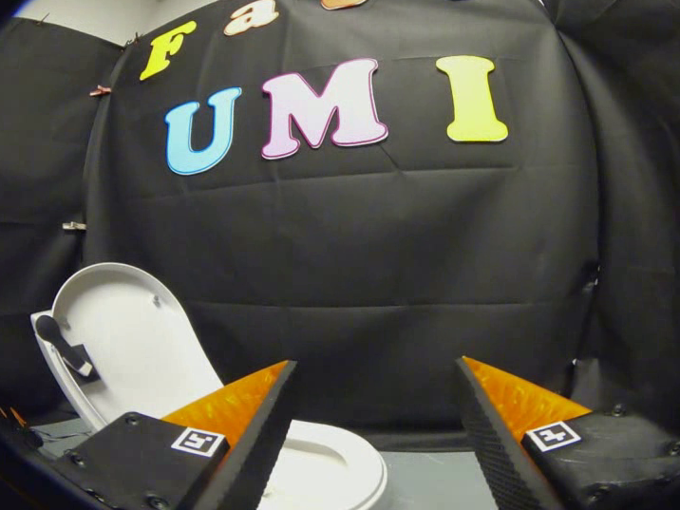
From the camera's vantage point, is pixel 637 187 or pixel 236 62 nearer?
pixel 637 187

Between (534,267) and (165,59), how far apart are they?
5.458 ft

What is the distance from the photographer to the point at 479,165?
65.0cm

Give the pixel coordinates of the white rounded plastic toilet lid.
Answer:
[131,349]

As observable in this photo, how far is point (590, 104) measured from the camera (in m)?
0.521

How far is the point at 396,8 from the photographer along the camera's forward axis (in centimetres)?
67.1

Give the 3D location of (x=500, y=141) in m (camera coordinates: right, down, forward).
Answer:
(0.378, -0.314, 0.629)

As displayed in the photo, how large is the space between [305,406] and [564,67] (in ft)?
4.445

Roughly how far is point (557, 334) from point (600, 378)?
204 mm

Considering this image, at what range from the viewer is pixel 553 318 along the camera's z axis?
62.3cm

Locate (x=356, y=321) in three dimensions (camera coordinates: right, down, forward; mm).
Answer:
(38, 188, 750)

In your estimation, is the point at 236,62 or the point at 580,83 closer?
the point at 580,83

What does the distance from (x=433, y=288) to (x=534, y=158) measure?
0.440 metres

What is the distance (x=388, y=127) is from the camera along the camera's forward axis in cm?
70.6

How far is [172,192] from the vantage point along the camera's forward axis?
2.994 ft

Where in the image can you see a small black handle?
[63, 346]

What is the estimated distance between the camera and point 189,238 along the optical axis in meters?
0.891

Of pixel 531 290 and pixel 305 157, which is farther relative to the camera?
pixel 305 157

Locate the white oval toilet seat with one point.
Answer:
[321,481]

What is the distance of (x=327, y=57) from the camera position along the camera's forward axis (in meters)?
0.747
